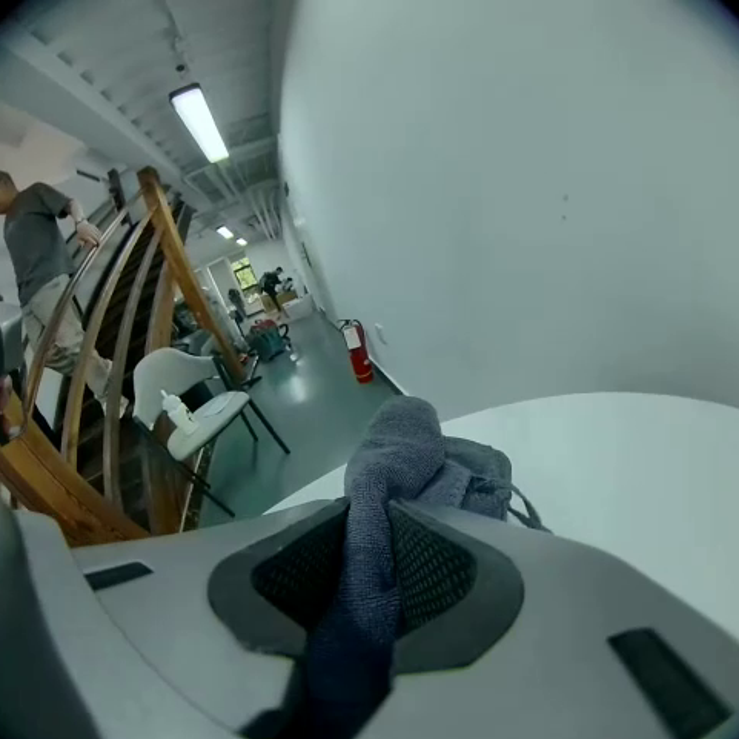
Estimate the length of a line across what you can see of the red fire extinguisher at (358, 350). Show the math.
Physical size ≈ 46.1 cm
Edges: (348, 320), (369, 381)
Apparent size = sqrt((369 - 348)^2 + (381 - 320)^2) = 65 px
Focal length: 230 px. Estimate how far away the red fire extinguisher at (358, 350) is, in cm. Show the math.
Depth = focal length * physical size / apparent size = 230 * 46.1 / 65 = 163.1 cm
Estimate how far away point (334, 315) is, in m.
2.63
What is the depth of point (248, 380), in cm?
230.4
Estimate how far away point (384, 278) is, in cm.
91.2
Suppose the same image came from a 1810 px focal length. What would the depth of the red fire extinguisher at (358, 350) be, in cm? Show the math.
Depth = focal length * physical size / apparent size = 1810 * 46.1 / 65 = 1283.7 cm
